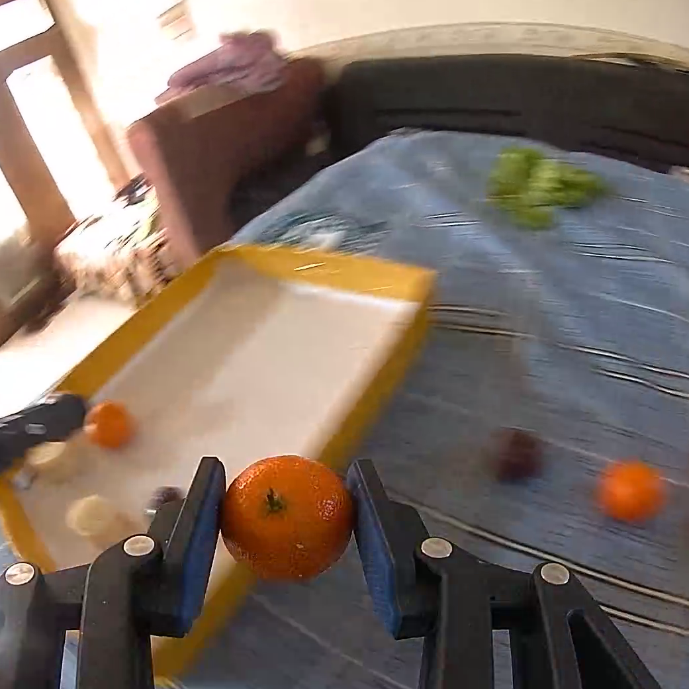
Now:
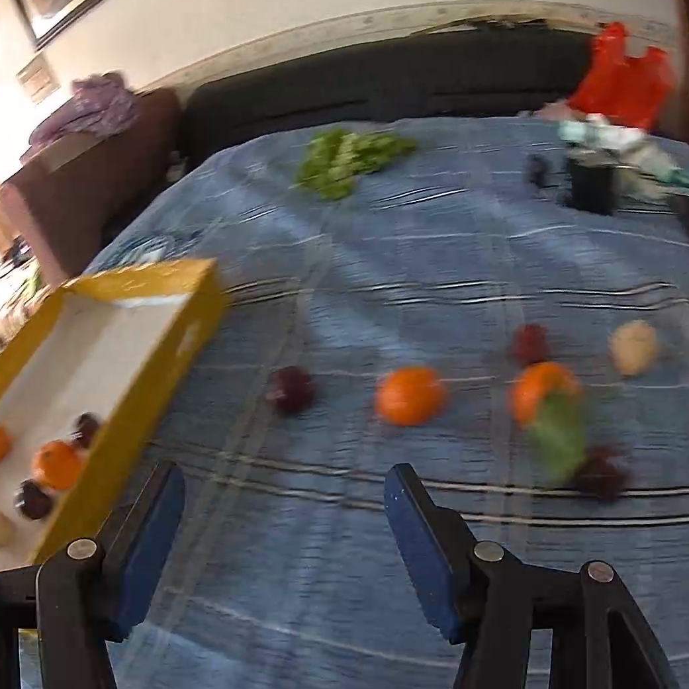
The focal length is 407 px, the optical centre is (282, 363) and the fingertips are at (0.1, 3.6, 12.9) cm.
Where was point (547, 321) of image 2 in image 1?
out of view
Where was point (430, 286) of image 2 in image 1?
[641, 365]
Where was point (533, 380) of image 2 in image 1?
out of view
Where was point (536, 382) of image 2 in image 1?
out of view
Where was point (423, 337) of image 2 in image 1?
[634, 423]
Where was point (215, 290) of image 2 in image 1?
[426, 305]
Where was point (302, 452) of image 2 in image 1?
[519, 528]
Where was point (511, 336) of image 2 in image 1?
out of view
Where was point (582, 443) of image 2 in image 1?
out of view
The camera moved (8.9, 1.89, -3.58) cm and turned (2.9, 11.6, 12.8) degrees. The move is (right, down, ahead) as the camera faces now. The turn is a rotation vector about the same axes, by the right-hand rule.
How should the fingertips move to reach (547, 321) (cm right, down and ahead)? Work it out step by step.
Match in image 1: out of view, so can't triangulate
Depth ≈ 22.4 cm
Right of the camera ≈ 17.3 cm
Down from the camera ≈ -2.8 cm
Offset = (right, down, depth) - fingertips = (17.3, -2.8, 22.4) - (0.1, 3.6, 12.9) = (17.2, -6.4, 9.5) cm
Would closing now pinch that exact spot? no
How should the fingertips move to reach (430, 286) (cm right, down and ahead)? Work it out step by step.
Match in image 1: (641, 365)
Lens distortion: too large to triangulate
Depth ≈ 28.0 cm
Right of the camera ≈ 10.8 cm
Down from the camera ≈ -5.7 cm
Offset = (right, down, depth) - fingertips = (10.8, -5.7, 28.0) - (0.1, 3.6, 12.9) = (10.7, -9.3, 15.1) cm
Would closing now pinch that exact spot? no
